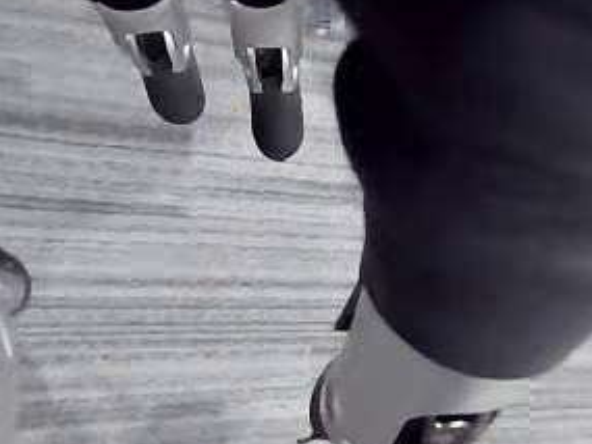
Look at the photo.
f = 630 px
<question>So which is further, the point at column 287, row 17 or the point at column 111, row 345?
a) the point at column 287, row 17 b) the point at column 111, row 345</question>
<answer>b</answer>
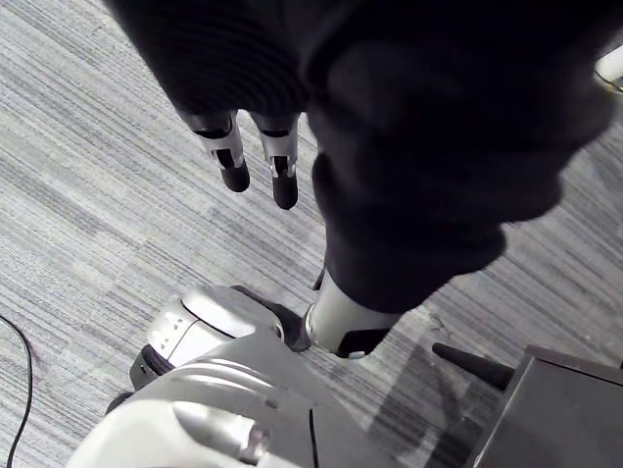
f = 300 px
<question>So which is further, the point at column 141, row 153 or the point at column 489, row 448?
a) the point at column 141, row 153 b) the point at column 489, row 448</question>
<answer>a</answer>
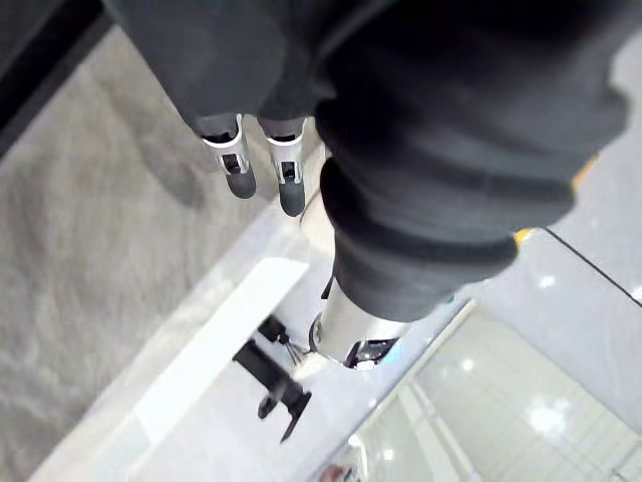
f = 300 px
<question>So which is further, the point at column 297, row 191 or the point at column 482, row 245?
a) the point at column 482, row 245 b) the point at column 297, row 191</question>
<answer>b</answer>
